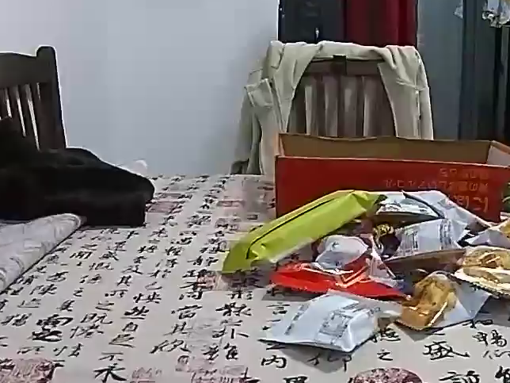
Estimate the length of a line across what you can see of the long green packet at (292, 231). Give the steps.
True span ≈ 14.8 cm
Edge pixels: (222, 266), (374, 192)
Span in the image = √((374 - 222)² + (266 - 192)²) = 169 px
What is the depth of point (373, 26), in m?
1.616
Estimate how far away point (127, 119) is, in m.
2.038
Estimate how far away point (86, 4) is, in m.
1.585
